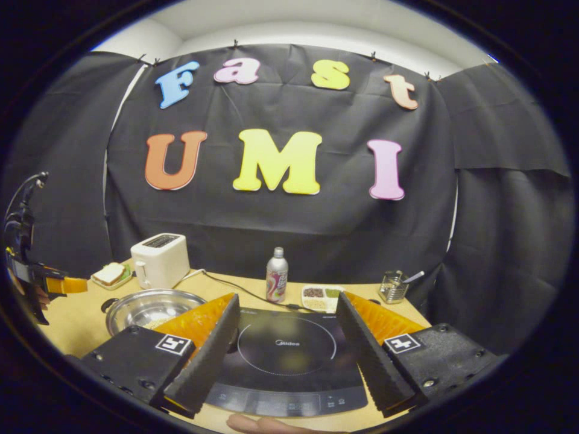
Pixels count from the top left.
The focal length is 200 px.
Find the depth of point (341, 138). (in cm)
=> 78.1 cm.
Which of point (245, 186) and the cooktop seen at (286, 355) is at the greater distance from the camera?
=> Point (245, 186).
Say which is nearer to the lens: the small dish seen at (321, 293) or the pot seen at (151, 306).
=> The pot.
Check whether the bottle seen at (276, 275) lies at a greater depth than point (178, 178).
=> No.
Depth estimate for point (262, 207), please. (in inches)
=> 31.4 in.
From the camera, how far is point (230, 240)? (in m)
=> 0.795 m.
